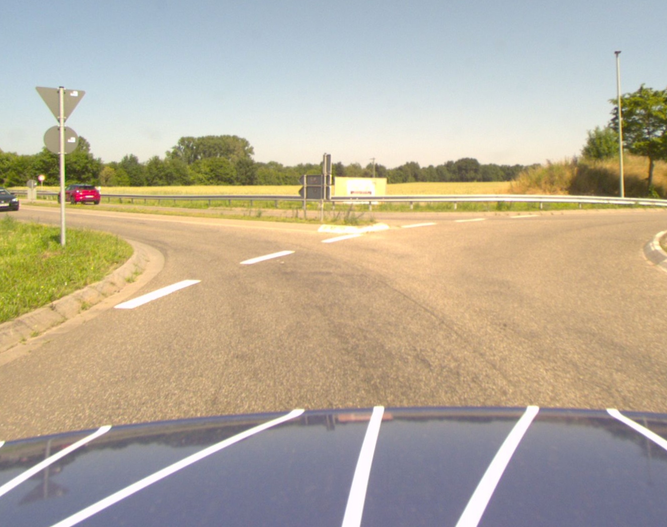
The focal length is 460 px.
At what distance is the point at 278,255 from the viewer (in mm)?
10607

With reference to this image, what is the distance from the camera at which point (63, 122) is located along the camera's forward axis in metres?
9.48

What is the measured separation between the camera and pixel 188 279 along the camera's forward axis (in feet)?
27.6

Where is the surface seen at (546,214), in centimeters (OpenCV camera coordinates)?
(947, -211, 1921)

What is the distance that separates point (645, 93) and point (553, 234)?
20.0 m

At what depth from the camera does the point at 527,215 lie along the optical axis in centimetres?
1917

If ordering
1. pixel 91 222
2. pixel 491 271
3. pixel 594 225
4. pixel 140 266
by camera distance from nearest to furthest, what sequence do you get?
pixel 491 271 < pixel 140 266 < pixel 594 225 < pixel 91 222

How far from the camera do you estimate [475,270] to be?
7.97 m

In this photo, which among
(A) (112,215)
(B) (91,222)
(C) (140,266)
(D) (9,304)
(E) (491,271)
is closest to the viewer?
(D) (9,304)

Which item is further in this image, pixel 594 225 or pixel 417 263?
pixel 594 225

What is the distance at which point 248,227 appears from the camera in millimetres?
16136

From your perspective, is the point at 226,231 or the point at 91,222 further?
the point at 91,222

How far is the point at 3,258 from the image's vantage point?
30.7 ft

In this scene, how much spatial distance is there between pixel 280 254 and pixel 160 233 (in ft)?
23.1

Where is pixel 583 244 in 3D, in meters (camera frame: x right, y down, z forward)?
(5.98, -0.42, 10.38)

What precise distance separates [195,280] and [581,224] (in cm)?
1315

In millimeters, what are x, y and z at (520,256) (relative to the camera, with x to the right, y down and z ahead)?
(3933, -150, 9258)

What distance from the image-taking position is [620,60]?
19954 mm

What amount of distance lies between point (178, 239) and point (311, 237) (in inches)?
160

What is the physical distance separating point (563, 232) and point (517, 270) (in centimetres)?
640

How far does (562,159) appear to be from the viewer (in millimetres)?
30959

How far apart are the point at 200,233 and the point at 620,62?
21.0 meters

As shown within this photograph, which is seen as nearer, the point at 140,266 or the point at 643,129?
the point at 140,266
